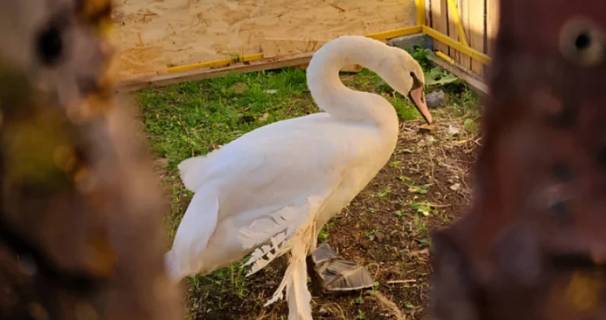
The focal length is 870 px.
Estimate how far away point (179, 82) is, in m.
3.331
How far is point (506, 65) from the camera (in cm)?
110.7
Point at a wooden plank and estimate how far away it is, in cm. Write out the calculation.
Location: (214, 73)
Edges: (119, 86), (311, 57)
Size in the image = √((311 − 119)² + (86 − 57)²) = 194 px
Physical size ≈ 75.0 cm
Distance from the camera = focal length × physical size ÷ size in the image = 870 × 75.0 ÷ 194 = 336.3 cm
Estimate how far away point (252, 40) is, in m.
3.421
